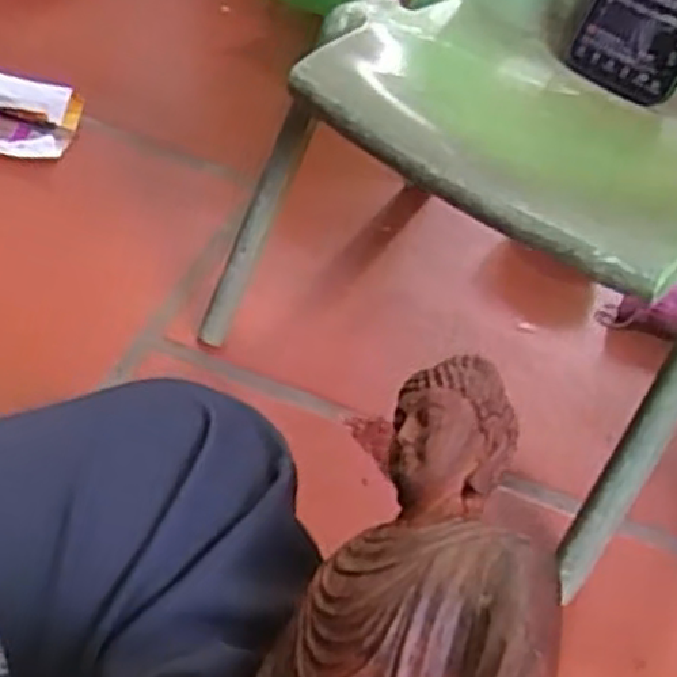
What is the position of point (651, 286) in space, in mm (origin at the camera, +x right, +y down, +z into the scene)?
(161, -27, 507)

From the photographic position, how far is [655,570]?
683 mm

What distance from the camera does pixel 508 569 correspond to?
36.6cm

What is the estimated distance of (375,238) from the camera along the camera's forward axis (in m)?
0.893

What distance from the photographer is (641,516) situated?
712 mm

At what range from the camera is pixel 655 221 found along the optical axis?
21.06 inches

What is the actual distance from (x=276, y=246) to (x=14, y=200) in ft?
0.792

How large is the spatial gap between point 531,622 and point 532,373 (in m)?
0.481

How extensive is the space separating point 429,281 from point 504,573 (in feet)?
1.706

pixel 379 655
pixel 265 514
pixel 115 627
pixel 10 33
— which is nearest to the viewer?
pixel 379 655

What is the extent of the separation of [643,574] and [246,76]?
717 mm

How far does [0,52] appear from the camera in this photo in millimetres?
1054

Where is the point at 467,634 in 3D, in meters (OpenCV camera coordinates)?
(0.047, 0.107, 0.355)

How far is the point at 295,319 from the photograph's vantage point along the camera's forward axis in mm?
825

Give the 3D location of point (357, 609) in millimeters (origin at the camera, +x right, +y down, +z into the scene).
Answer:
(7, 103, 371)

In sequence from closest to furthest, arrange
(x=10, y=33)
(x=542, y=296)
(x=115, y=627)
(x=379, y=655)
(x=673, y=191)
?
(x=379, y=655)
(x=115, y=627)
(x=673, y=191)
(x=542, y=296)
(x=10, y=33)

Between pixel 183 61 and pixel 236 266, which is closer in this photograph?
pixel 236 266

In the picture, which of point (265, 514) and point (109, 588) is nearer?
point (109, 588)

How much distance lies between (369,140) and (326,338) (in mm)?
279

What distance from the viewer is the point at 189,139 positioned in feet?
3.316

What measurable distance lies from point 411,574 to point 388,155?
0.879 feet

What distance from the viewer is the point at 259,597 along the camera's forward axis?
0.436 m

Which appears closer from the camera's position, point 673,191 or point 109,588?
point 109,588
